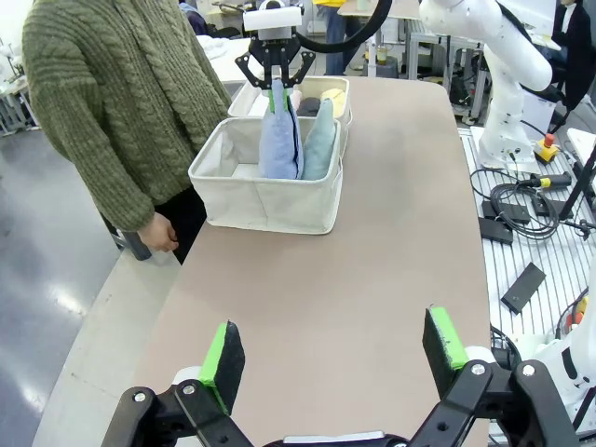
What's the z-distance of the bins seen at (271, 199) from the camera?
around 63 centimetres
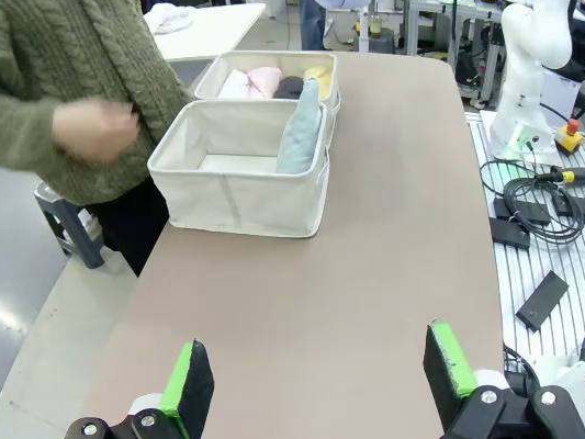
What's the z-distance of the pale teal cone towel seen at (300, 130) from the camera?
around 65 centimetres
